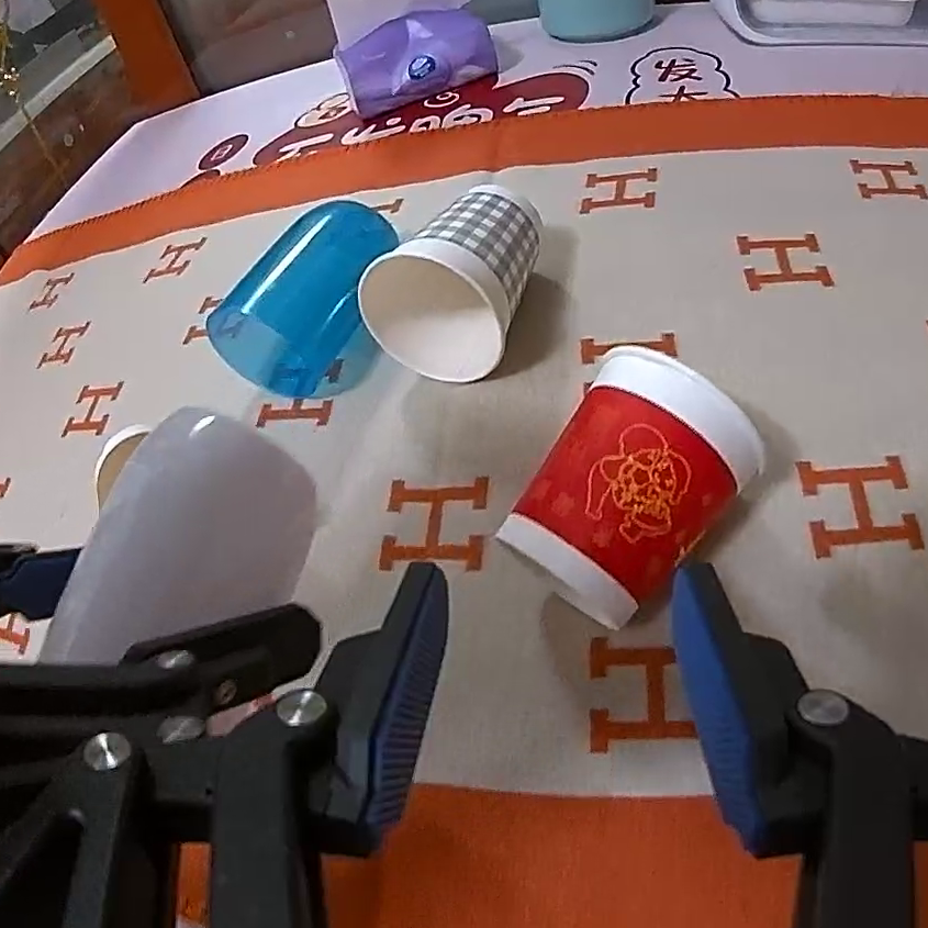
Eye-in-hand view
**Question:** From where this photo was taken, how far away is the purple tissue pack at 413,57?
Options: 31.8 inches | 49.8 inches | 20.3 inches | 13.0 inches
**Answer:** 20.3 inches

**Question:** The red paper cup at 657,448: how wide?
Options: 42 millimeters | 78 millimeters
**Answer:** 78 millimeters

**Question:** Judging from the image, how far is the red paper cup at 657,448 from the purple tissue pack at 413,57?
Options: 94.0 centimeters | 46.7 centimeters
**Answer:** 46.7 centimeters

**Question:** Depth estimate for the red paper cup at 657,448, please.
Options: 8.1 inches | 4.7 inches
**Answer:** 8.1 inches

